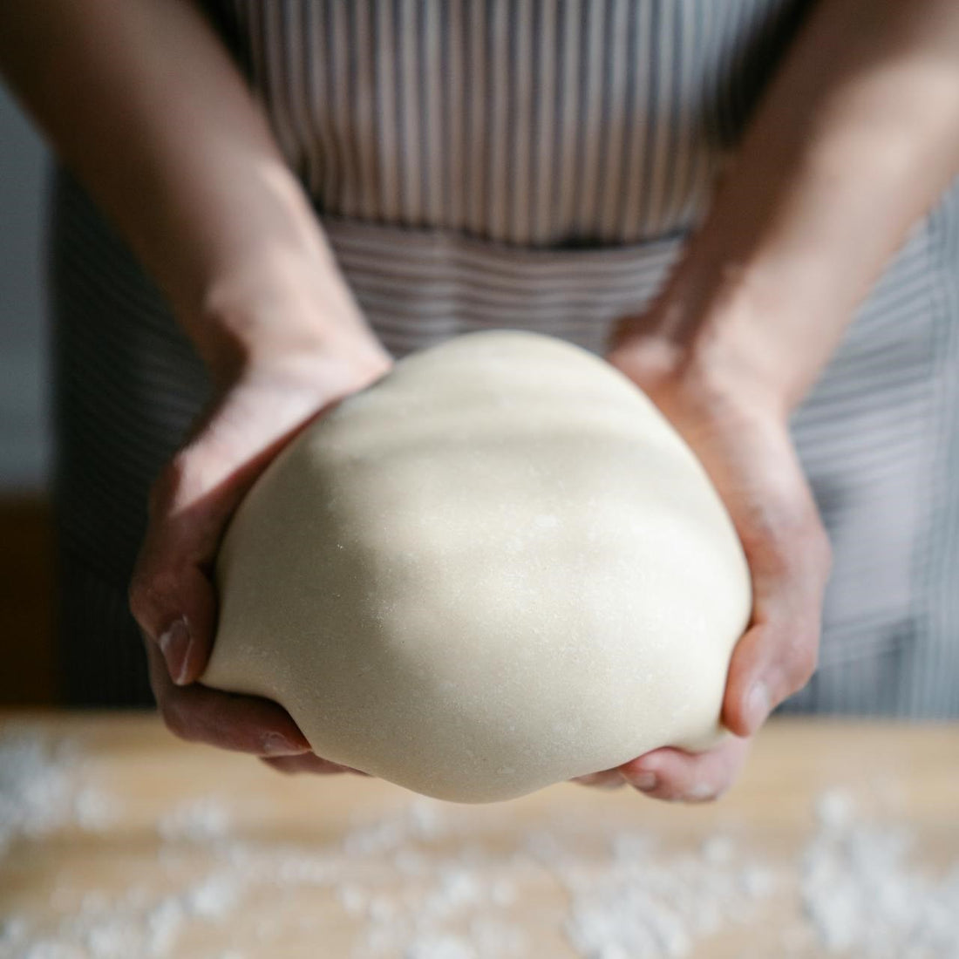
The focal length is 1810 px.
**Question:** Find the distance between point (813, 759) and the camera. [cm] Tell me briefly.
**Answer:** Point (813, 759) sits 96.0 centimetres from the camera.

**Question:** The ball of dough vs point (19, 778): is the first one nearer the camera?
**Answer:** yes

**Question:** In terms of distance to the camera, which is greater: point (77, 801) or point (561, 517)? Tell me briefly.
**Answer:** Measured from the camera, the farther of point (77, 801) and point (561, 517) is point (77, 801).

